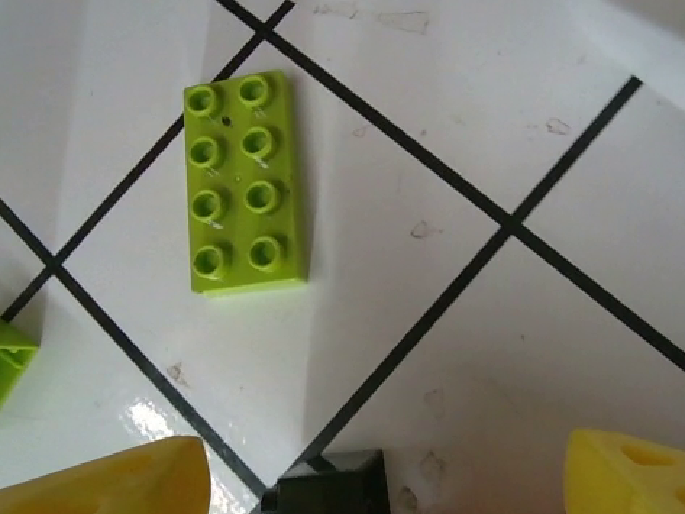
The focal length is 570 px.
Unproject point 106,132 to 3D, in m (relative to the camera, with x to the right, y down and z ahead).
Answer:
(-0.077, -0.041, 0.189)

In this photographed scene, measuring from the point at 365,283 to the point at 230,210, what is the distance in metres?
0.043

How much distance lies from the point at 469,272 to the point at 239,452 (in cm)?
8.1

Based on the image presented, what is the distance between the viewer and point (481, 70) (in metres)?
0.165

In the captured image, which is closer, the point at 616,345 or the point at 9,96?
the point at 616,345

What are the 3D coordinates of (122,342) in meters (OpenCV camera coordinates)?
(-0.066, 0.026, 0.174)

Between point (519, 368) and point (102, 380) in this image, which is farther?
point (102, 380)

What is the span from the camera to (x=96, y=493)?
72mm

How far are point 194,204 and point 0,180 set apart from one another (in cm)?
8.1

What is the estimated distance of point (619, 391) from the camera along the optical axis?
14.2cm

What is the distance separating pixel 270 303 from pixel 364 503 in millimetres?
63

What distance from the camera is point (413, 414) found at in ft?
0.499

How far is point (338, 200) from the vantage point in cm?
16.7

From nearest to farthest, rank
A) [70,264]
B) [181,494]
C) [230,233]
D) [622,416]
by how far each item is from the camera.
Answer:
[181,494] → [622,416] → [230,233] → [70,264]

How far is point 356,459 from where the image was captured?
0.140 m

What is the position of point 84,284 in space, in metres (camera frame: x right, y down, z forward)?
(-0.080, 0.008, 0.181)

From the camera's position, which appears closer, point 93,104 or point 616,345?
point 616,345

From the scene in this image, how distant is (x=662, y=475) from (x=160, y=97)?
0.173 metres

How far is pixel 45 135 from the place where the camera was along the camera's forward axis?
0.194 metres

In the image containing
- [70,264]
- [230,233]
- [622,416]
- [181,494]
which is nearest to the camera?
[181,494]

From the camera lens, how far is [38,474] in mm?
173

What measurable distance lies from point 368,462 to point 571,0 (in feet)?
0.459

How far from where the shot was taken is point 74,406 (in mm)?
174
